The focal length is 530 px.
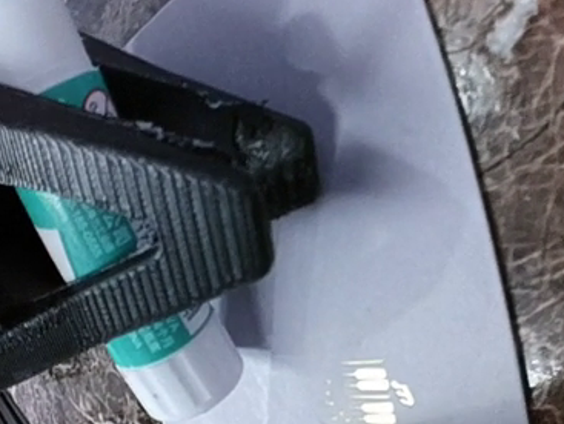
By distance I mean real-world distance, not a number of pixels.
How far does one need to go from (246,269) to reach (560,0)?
57 millimetres

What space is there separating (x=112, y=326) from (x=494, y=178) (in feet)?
0.204

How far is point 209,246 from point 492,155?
42 mm

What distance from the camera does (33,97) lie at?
0.072 metres

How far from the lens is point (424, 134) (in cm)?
7.9

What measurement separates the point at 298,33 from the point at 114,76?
3.6 centimetres

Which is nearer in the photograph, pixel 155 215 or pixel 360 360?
pixel 155 215

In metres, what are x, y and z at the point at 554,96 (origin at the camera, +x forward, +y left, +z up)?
(0.064, -0.037, 0.016)

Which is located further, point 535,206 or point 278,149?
point 278,149

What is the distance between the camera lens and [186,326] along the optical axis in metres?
0.093

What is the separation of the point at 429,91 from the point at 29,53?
0.210 ft

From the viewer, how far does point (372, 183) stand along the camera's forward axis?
87mm

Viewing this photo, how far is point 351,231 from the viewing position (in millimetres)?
91

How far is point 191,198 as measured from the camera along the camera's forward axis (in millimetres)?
68

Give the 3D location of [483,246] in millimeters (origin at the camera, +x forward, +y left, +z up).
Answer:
(73, -30, -5)

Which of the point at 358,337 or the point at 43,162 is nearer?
the point at 43,162

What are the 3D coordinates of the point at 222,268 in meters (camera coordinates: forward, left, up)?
(0.072, 0.008, -0.008)

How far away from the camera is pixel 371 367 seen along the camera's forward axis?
0.294 feet

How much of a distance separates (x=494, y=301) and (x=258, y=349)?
0.056 m

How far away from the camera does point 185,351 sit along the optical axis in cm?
9.3

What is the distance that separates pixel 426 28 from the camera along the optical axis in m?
0.078
